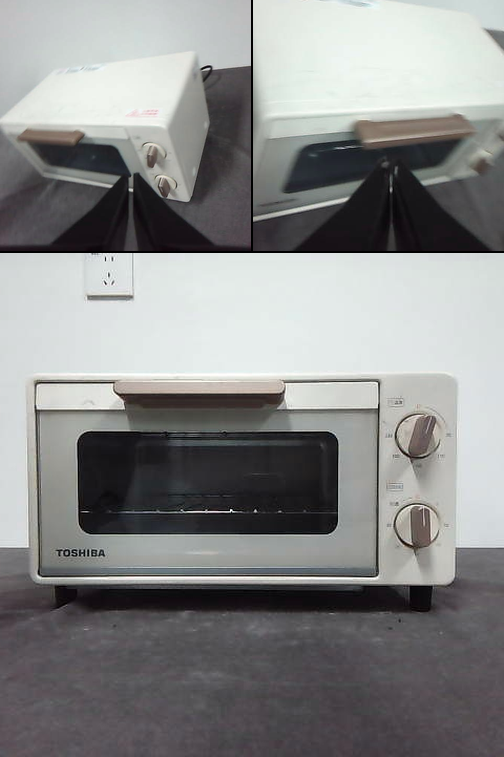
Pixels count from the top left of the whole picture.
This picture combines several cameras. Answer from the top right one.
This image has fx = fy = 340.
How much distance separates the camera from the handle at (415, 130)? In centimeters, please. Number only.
32.7
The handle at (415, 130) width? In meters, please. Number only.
0.025
